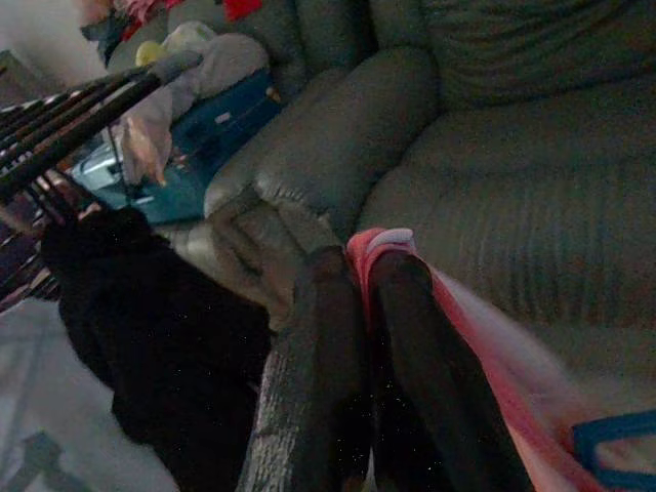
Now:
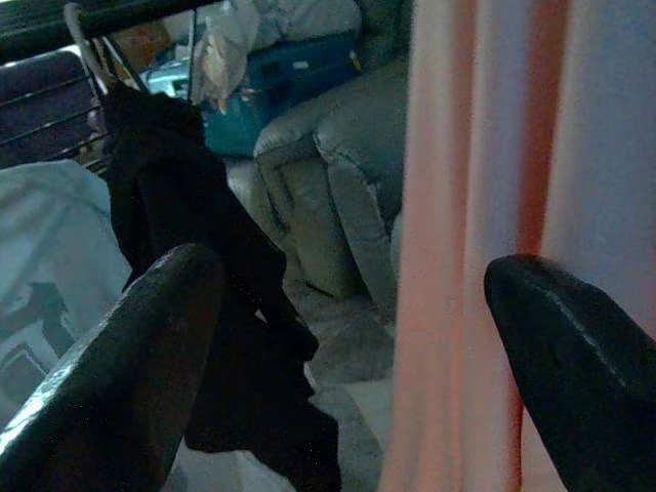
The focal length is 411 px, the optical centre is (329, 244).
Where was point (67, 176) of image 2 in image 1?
[27, 317]
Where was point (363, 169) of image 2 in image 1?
[309, 205]
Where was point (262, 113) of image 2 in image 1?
[201, 173]
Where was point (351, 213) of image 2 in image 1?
[312, 245]
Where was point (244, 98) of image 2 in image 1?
[179, 166]
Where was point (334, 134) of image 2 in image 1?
[273, 179]
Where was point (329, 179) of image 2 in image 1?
[282, 219]
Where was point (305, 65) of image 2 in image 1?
[228, 115]
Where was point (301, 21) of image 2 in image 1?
[211, 76]
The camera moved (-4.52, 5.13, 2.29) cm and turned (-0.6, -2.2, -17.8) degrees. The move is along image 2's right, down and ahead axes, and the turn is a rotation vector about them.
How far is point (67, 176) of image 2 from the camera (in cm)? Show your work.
Same point in image 1: (27, 317)
Lens distortion: small
With the camera's turn undone = (27, 317) rotated by (0.6, 2.2, 17.8) degrees = (44, 220)
Parallax in y = 220 - 176 = 44 px
Pixels from centre = 220 - 244 = -24 px
Depth = (focal length * move down - pixels from centre * move ahead) / parallax = (411 * 5.13 - (-24) * 2.29) / 44 = (2108.43 - (-54.96)) / 44 = 2163.39 / 44 = 49.2 cm
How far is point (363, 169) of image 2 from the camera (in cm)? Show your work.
Same point in image 1: (309, 205)
Lens distortion: small
With the camera's turn undone = (309, 205) rotated by (0.6, 2.2, 17.8) degrees = (338, 199)
Parallax in y = 199 - 169 = 30 px
Pixels from centre = 199 - 244 = -45 px
Depth = (focal length * move down - pixels from centre * move ahead) / parallax = (411 * 5.13 - (-45) * 2.29) / 30 = (2108.43 - (-103.05)) / 30 = 2211.48 / 30 = 73.7 cm
